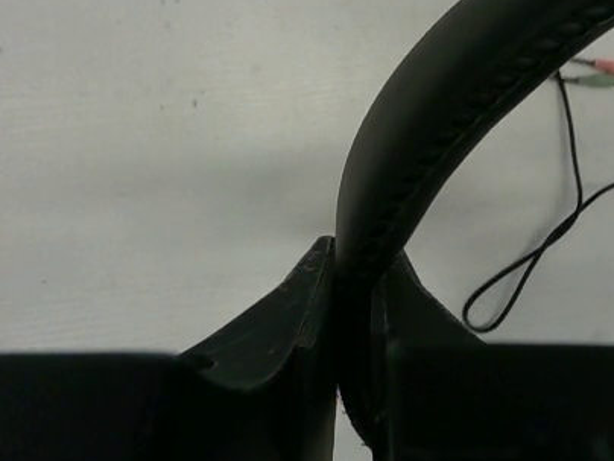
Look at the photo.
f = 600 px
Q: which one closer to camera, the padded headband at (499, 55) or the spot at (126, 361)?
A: The closer one is the spot at (126, 361).
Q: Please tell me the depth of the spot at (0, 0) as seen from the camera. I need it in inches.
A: I'd estimate 12.5 inches.
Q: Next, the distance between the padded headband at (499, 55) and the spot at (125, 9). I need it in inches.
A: roughly 11.4 inches
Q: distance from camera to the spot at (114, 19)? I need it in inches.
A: Maybe 12.9 inches.
